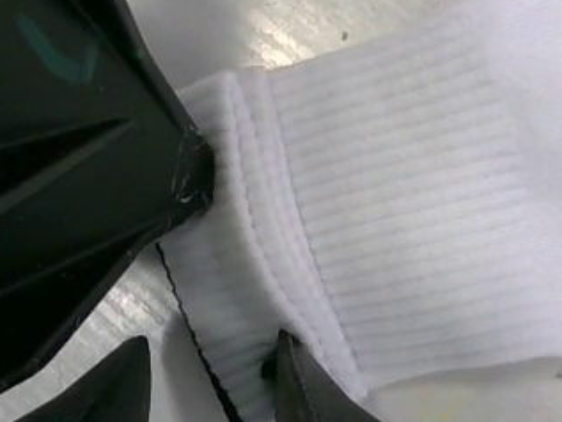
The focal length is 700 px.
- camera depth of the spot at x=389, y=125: 15.6 cm
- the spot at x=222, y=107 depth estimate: 15.2 cm
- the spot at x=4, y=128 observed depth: 8.8 cm
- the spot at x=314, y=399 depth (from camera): 10.5 cm
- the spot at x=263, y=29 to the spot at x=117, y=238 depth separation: 4.2 cm
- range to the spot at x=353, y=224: 15.4 cm
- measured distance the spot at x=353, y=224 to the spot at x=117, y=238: 5.7 cm
